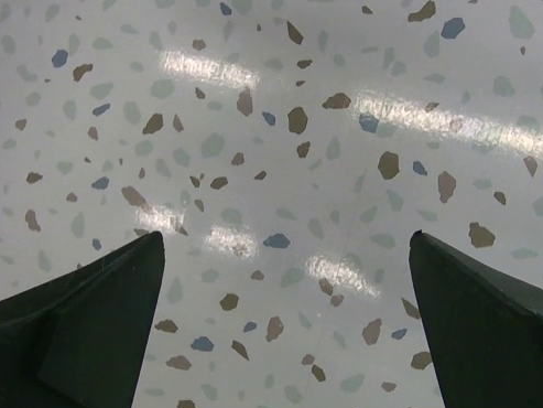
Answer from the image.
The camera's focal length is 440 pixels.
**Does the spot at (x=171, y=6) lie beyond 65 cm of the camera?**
No.

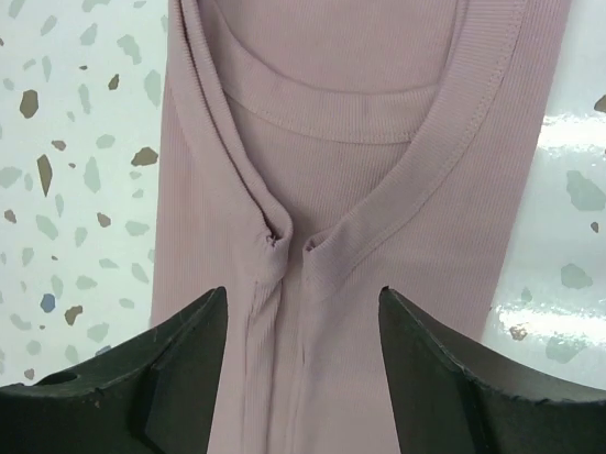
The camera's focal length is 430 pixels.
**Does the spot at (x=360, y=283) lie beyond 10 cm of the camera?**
Yes.

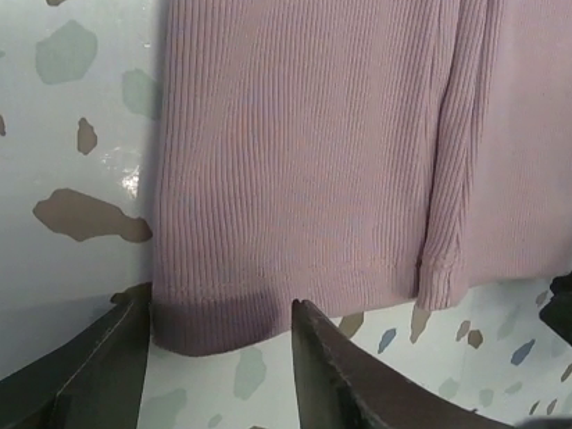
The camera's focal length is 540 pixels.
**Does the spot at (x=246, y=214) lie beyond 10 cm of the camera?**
Yes.

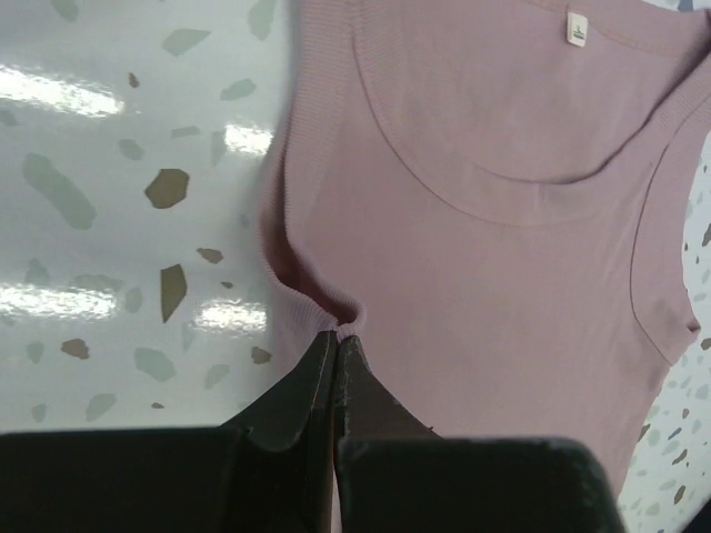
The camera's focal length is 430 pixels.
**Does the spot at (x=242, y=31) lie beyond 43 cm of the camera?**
No.

